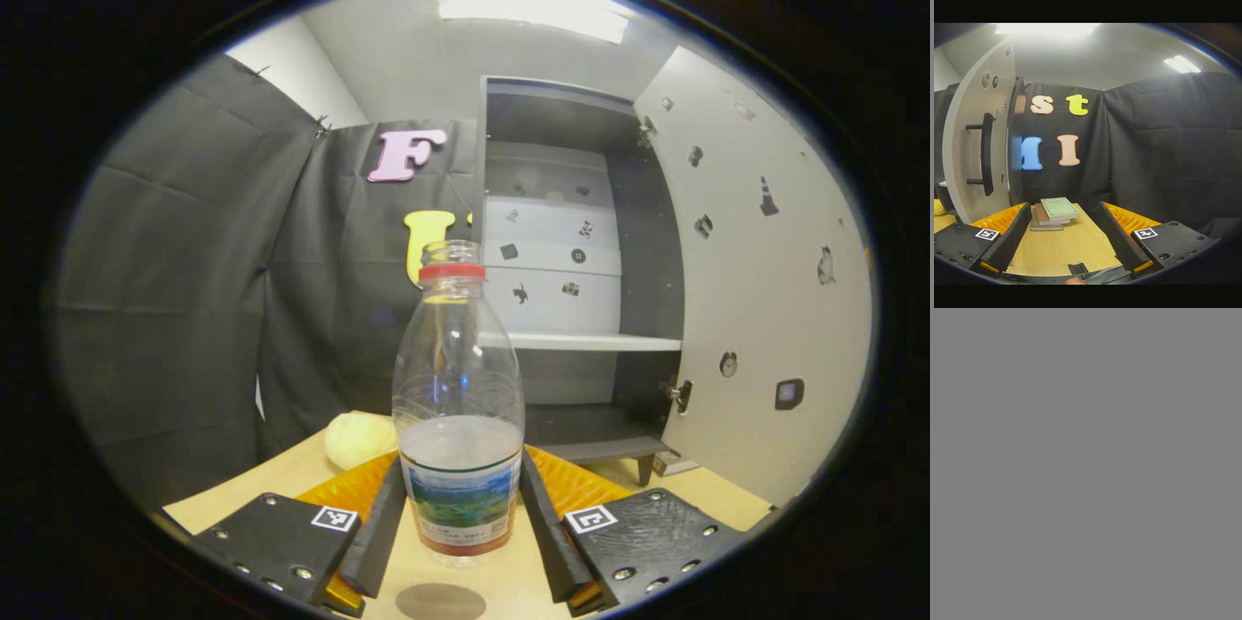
Which of point column 1164, row 182 and point column 1100, row 140 is the camera farther from?
Answer:
point column 1100, row 140
Which of point column 1043, row 221 and point column 1177, row 175 is the camera farther from?
Answer:
point column 1177, row 175
Which of point column 1069, row 101 and point column 957, row 226 is the camera farther from?
Answer:
point column 1069, row 101
Point column 1052, row 227 — depth in metres?
Answer:
0.600
Between point column 1100, row 140 and point column 1052, row 227, what's the distance in metres?
Answer:
0.854
How far is point column 1177, row 175 from point column 1043, row 221 in metres?
Answer:
0.809
